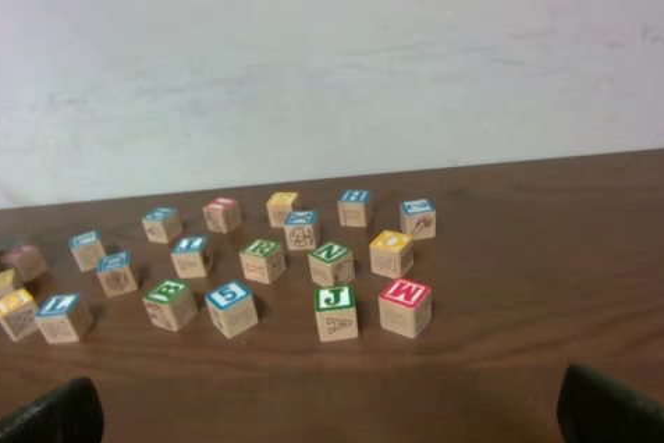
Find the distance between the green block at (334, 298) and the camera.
34.0 centimeters

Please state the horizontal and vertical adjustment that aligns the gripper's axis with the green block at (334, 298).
right 0.9 centimeters / down 10.4 centimeters

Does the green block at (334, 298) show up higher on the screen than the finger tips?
yes

